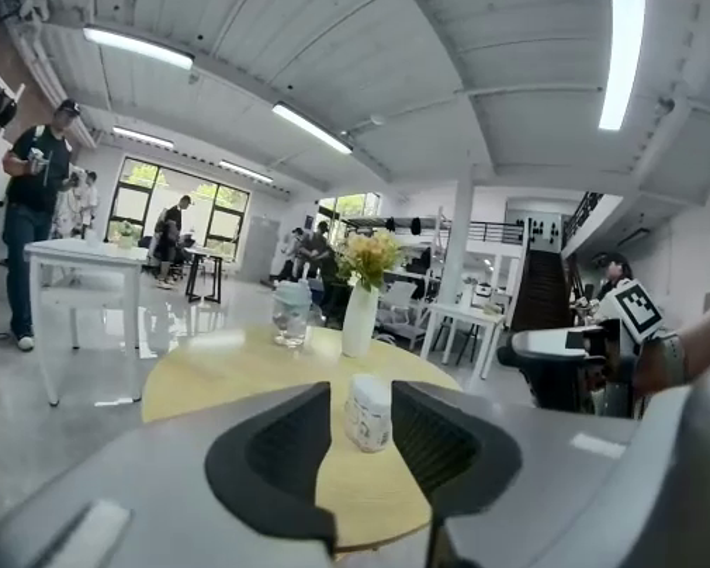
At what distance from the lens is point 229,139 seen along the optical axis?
3240mm

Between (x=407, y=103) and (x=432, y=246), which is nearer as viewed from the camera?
(x=407, y=103)

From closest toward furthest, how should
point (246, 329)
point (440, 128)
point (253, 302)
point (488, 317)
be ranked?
point (246, 329), point (488, 317), point (440, 128), point (253, 302)

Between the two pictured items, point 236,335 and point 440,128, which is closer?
point 236,335

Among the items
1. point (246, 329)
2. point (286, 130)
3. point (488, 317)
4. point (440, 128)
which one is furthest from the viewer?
point (286, 130)

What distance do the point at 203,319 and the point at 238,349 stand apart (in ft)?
8.521

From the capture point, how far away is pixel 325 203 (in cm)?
538.8

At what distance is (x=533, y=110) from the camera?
1.391m

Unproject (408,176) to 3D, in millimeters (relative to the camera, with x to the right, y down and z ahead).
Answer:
(1021, -2094, 3749)

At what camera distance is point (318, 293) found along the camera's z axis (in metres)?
3.013

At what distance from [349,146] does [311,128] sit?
1.993ft

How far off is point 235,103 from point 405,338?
4313mm

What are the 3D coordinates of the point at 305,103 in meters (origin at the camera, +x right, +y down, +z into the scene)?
(-0.669, -2.348, 2.222)

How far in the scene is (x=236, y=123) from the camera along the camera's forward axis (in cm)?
270.5

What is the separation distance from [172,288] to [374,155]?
4.298 m

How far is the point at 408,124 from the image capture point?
7.713ft

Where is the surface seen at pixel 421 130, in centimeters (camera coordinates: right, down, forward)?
(87.5, -209.4, 239.9)

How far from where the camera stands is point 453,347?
117.47 inches

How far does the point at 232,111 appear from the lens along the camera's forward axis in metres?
2.418

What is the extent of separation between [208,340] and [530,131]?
10.896 ft

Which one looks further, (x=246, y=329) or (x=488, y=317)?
(x=488, y=317)

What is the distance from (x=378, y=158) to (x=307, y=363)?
3.891m

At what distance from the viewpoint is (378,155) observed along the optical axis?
3.333 m
